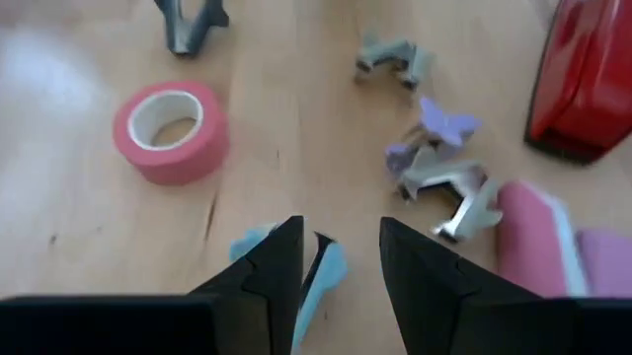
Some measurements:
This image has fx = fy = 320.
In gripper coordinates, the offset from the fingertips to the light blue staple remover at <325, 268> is 6 mm to the left, 36 mm down and 28 mm forward.
